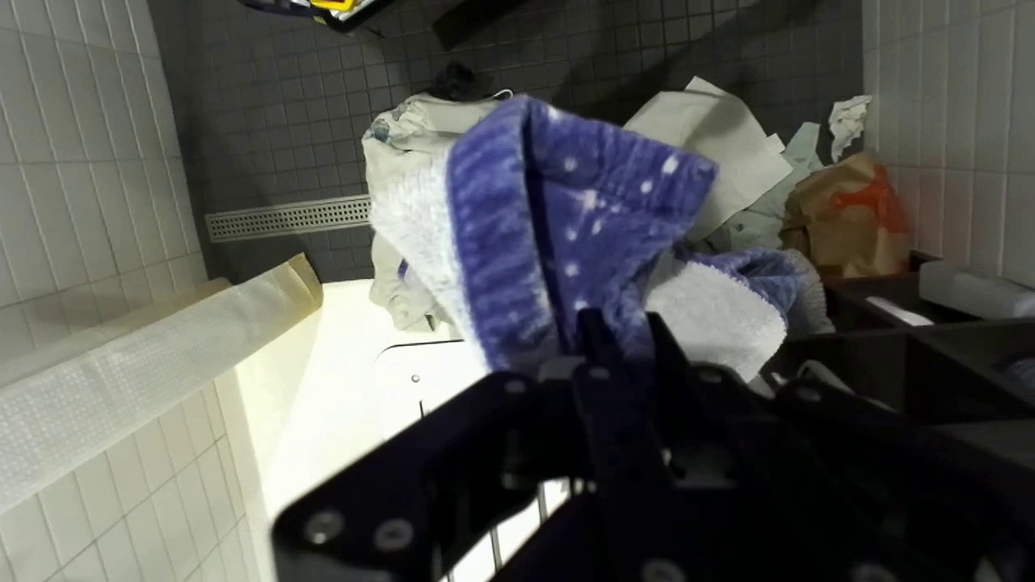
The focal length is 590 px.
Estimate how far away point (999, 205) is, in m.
0.884
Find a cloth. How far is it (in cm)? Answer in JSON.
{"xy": [699, 120], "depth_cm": 127.1}
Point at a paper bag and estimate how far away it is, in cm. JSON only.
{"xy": [846, 229], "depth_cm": 105.0}
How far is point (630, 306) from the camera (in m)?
0.162
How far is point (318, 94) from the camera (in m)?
1.374
